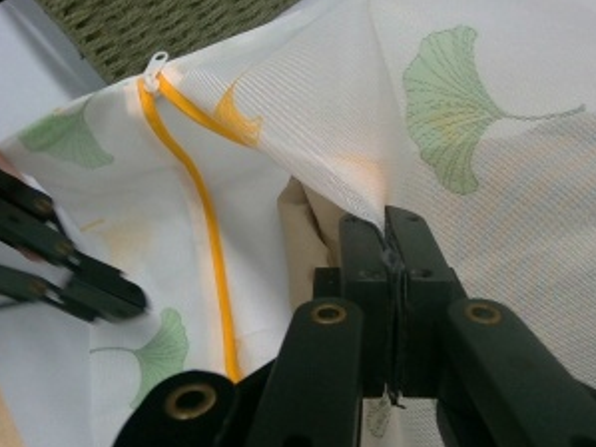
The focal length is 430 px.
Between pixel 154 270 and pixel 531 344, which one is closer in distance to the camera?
pixel 531 344

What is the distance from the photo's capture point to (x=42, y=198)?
0.711 ft

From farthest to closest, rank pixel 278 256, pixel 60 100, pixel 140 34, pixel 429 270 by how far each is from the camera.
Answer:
1. pixel 60 100
2. pixel 140 34
3. pixel 278 256
4. pixel 429 270

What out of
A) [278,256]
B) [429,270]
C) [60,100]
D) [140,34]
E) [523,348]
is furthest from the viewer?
[60,100]

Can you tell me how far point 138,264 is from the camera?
27.9 centimetres

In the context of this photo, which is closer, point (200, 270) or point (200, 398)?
point (200, 398)

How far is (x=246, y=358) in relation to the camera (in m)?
0.240

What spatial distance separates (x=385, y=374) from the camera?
81 mm

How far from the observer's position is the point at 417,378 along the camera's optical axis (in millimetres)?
80

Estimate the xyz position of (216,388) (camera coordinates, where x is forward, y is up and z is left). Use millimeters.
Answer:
(61, -23, 11)

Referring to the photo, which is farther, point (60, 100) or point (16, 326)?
point (60, 100)

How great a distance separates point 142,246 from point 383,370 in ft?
0.762

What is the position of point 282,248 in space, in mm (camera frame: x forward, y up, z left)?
(261, -15, 9)

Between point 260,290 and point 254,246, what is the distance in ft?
0.091

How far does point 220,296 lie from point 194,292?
17 millimetres

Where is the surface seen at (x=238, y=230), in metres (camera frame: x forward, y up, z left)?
(0.272, -0.004, 0.036)

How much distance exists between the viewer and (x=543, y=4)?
0.281m

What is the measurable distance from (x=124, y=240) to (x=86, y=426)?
108mm

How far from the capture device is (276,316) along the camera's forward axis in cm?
24.6

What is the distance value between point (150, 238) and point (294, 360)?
0.241 m

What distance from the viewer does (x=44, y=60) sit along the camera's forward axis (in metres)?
0.382

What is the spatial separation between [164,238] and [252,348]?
3.65 inches

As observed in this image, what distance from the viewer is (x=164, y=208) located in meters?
0.291
